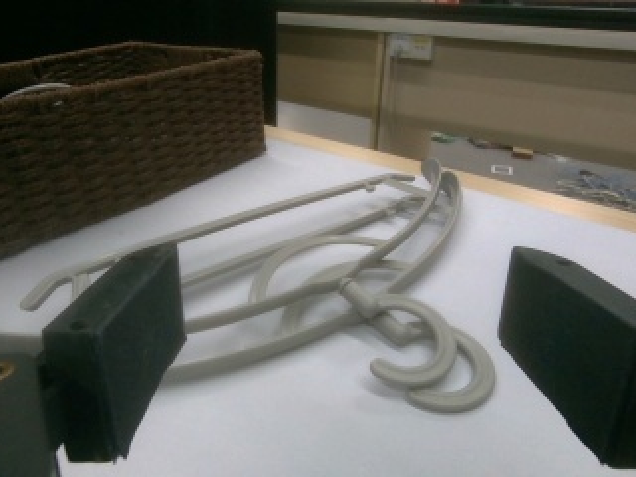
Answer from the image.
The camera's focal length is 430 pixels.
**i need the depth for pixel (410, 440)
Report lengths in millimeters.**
Roughly 217 millimeters from the viewpoint.

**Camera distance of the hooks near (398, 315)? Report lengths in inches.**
11.7 inches, roughly.

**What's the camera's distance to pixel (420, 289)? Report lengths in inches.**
Depth: 12.7 inches.

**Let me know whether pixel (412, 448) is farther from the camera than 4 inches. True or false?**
True.

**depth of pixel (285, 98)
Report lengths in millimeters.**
Somewhere near 2050 millimeters.

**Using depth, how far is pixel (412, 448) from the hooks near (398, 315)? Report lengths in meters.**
approx 0.099 meters

